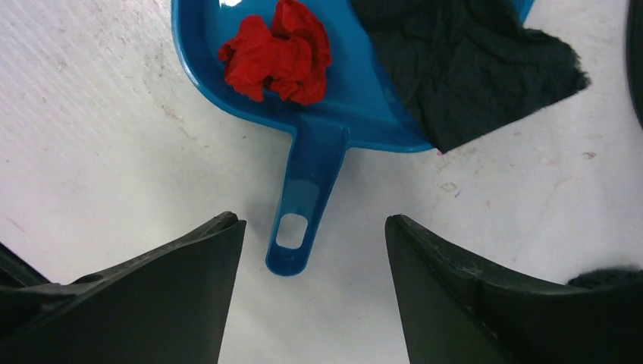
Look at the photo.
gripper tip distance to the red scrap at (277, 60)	7 centimeters
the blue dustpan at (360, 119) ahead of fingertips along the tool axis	3 centimeters
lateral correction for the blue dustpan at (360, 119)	right
